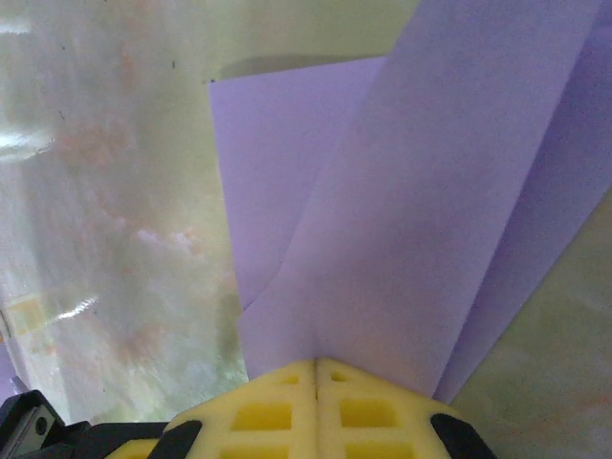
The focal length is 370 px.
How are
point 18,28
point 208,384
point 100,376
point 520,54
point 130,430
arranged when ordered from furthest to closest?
point 100,376 > point 18,28 > point 208,384 > point 130,430 > point 520,54

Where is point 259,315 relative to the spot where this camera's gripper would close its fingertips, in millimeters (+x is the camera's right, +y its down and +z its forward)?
(-15, -13, 10)

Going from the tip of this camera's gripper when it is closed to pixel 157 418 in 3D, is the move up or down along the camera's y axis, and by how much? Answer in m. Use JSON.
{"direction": "down", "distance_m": 0.060}

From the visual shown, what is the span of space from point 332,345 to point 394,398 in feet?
0.068

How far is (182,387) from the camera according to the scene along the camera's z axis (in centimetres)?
15.6

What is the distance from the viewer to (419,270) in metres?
0.067

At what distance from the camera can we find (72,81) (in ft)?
0.470

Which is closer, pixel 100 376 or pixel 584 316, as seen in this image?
pixel 584 316

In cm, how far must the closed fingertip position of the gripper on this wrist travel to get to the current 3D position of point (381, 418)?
2.5

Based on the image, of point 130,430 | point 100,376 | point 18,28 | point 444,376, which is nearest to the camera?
point 444,376

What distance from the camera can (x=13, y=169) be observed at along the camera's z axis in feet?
0.772

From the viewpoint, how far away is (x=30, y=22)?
154 mm

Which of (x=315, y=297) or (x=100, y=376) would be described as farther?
(x=100, y=376)

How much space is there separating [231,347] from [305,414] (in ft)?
0.200

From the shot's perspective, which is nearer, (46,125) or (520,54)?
(520,54)

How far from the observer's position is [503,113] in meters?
0.053

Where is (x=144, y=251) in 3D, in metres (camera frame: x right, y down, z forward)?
(-0.063, 0.008, 0.142)

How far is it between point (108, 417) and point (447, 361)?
0.881 feet

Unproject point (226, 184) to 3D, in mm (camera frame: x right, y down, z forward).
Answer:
(-21, -12, 97)

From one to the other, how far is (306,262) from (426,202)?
0.032 meters

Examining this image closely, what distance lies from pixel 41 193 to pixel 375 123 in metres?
0.219

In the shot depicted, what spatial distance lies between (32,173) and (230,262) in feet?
0.584

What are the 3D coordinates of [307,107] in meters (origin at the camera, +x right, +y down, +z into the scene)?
(0.000, -0.024, 0.073)

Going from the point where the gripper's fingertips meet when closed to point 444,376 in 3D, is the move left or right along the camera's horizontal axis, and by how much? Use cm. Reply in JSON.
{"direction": "right", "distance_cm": 2.4}

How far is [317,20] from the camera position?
0.068 meters

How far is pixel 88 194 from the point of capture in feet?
0.539

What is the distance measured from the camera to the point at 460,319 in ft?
0.214
